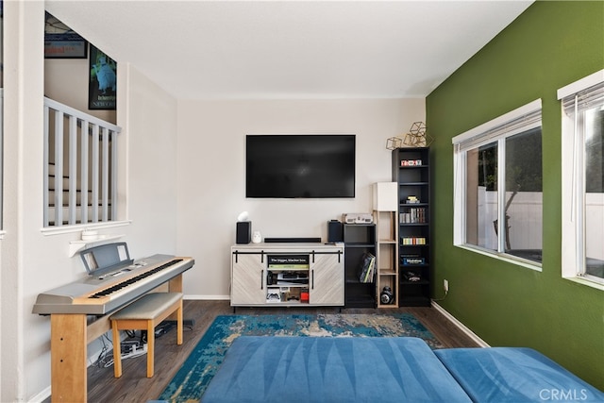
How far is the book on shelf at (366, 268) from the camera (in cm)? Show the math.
Opposite edges: (370, 253), (365, 283)
Physical size ≈ 36.7 cm
Size in the image = sqrt((370 - 365)^2 + (283 - 253)^2) = 30 px
Focal length ≈ 260 px
Distance from the camera = focal length * physical size / size in the image = 260 * 36.7 / 30 = 318.1 cm
